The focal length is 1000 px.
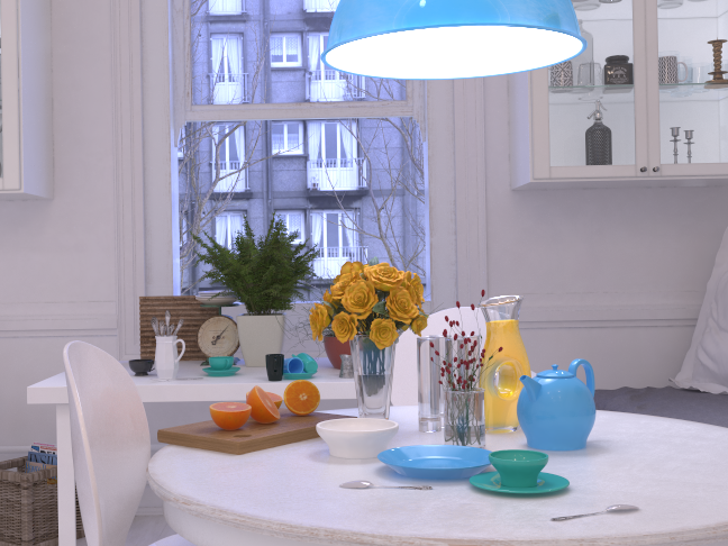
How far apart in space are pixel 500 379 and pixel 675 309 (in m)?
2.12

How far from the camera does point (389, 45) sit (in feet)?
7.84

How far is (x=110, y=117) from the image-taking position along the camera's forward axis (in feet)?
12.7

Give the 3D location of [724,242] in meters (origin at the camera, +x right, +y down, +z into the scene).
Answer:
(1.33, -0.12, 3.77)

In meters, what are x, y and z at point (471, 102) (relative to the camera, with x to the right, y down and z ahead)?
(0.42, -0.67, 3.91)

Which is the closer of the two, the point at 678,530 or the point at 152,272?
the point at 678,530

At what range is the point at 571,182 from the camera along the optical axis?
142 inches

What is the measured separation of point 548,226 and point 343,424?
7.48 ft

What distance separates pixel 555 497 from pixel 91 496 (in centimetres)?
68

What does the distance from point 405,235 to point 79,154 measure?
368 centimetres

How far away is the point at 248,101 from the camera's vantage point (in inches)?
159

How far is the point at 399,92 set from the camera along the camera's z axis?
4057mm

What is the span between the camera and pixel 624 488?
150cm

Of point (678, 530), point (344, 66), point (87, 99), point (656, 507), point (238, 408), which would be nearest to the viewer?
point (678, 530)

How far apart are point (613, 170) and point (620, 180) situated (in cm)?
4

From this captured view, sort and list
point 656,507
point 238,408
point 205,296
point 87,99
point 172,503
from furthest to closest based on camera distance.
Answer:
point 87,99 > point 205,296 > point 238,408 > point 172,503 > point 656,507

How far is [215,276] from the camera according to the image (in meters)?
3.32

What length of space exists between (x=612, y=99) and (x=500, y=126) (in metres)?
0.51

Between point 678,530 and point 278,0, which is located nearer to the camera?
point 678,530

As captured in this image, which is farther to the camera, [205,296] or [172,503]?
[205,296]

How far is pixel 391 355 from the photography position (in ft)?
6.59

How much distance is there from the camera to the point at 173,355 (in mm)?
3028

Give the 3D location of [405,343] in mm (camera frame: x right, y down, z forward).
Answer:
(111, 192, 2739)
